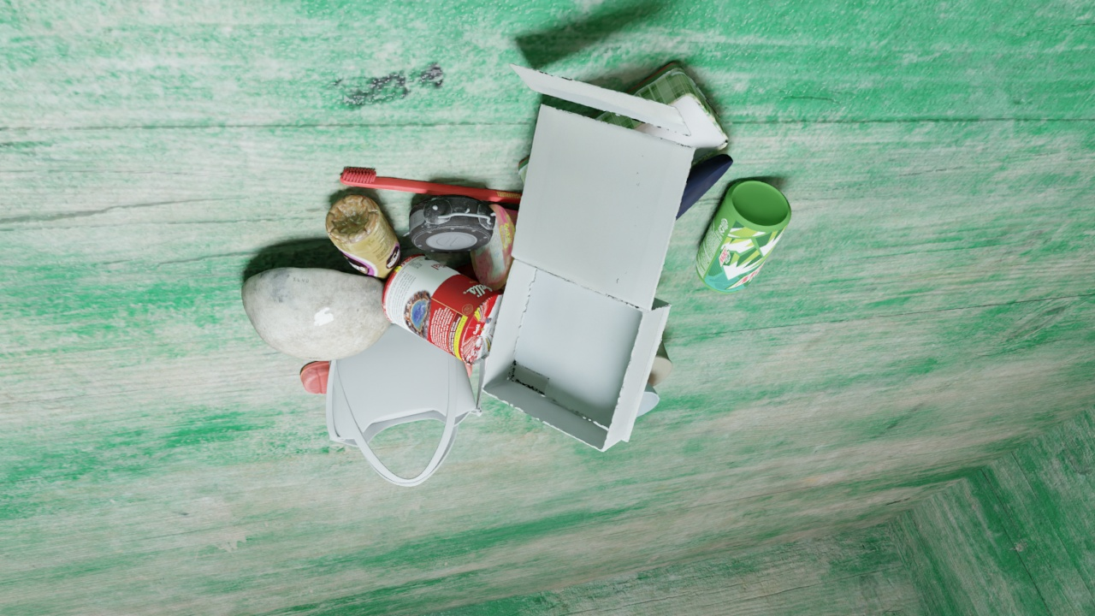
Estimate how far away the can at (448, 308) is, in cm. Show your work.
Edge pixels: (385, 283), (490, 338)
Real span across the view ≈ 13.3 cm
Span in the image = √((490 − 385)² + (338 − 283)²) = 119 px
Focal length ≈ 780 px
Depth = focal length × real span / span in the image = 780 × 13.3 / 119 = 87.2 cm
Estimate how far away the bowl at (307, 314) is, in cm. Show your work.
Edge pixels: (246, 314), (386, 315)
Real span across the view ≈ 16.0 cm
Span in the image = √((386 − 246)² + (315 − 314)²) = 140 px
Depth = focal length × real span / span in the image = 780 × 16.0 / 140 = 89.1 cm
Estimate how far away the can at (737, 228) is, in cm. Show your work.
Edge pixels: (769, 184), (715, 290)
Real span across the view ≈ 15.2 cm
Span in the image = √((769 − 715)² + (290 − 184)²) = 119 px
Depth = focal length × real span / span in the image = 780 × 15.2 / 119 = 99.6 cm
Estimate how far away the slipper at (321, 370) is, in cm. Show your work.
Edge pixels: (300, 376), (468, 376)
Real span across the view ≈ 24.4 cm
Span in the image = 468 − 300 = 168 px
Depth = focal length × real span / span in the image = 780 × 24.4 / 168 = 113.3 cm
